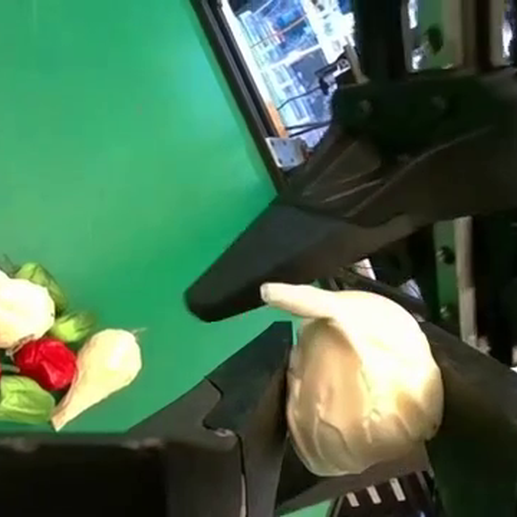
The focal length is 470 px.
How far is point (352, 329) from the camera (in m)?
0.093
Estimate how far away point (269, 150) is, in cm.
72.7
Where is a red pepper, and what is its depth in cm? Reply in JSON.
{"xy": [43, 358], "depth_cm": 27.3}
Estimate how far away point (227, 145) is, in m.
0.642
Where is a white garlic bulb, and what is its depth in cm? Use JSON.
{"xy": [9, 303], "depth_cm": 25.2}
